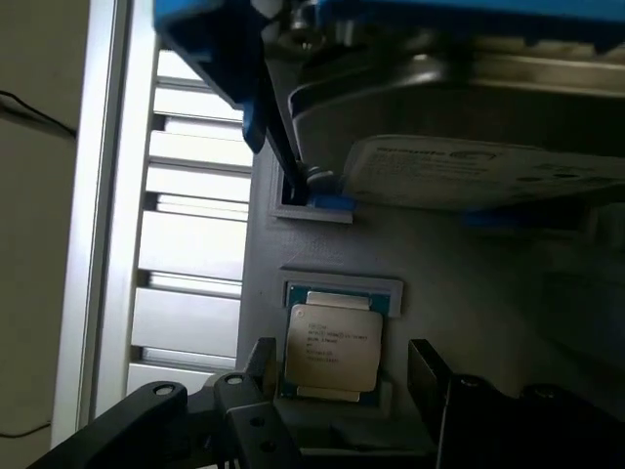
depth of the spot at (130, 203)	19.1 centimetres
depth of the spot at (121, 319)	19.2 centimetres
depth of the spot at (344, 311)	17.0 centimetres
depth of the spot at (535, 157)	6.5 centimetres
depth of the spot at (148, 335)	19.3 centimetres
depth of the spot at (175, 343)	19.2 centimetres
